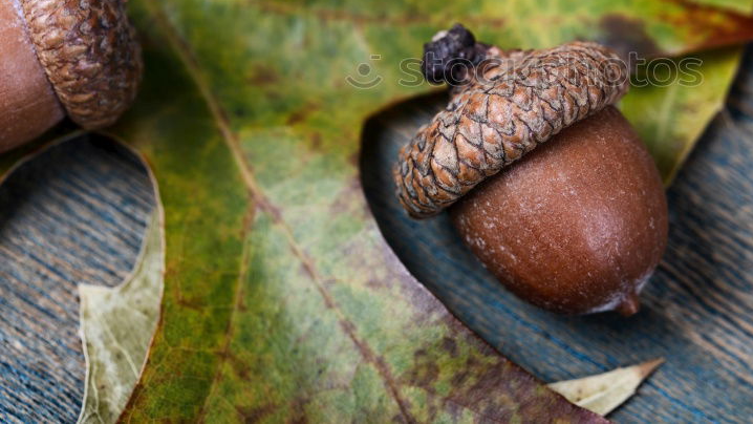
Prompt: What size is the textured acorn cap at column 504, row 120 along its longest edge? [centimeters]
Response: 1.9cm.

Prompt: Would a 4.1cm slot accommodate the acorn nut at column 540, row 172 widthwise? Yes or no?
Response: Yes.

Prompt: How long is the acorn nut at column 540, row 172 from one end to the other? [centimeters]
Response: 2.6cm.

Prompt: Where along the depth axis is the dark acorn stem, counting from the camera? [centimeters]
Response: 11.6cm.

